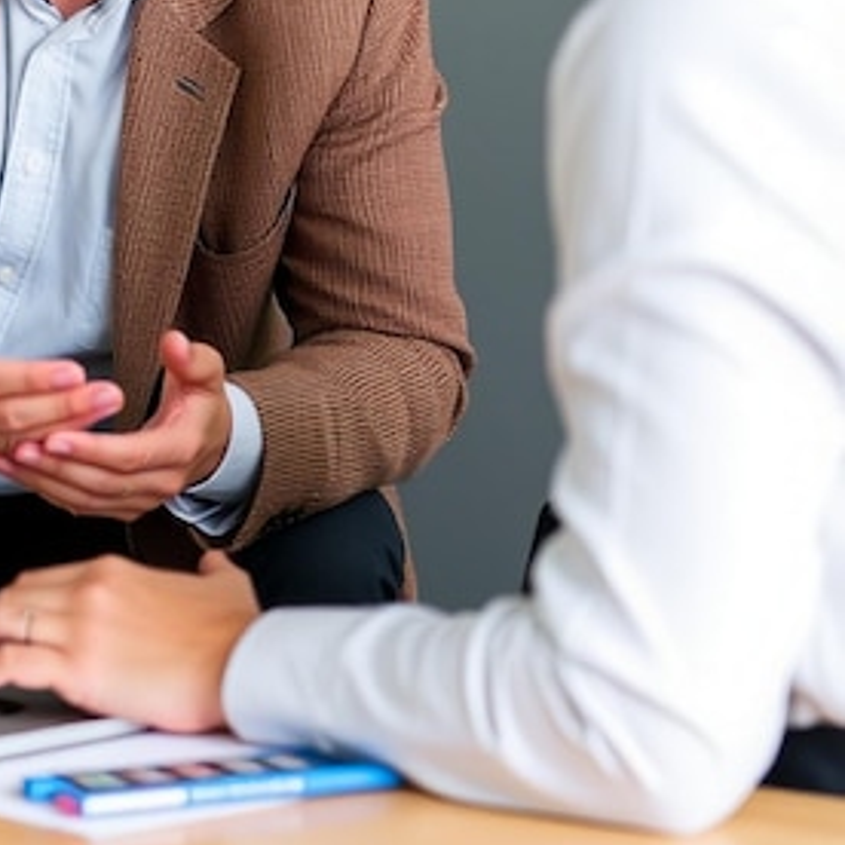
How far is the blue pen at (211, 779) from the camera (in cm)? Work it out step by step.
Edges: (23, 798), (384, 765)
Actual span across the line of sight: about 16.1 cm
Apparent span = sqrt((384 - 23)^2 + (798 - 765)^2) = 363 px
Focal length: about 4770 px
Distance from the camera = focal length * actual span / apparent span = 4770 * 16.1 / 363 = 211.6 cm
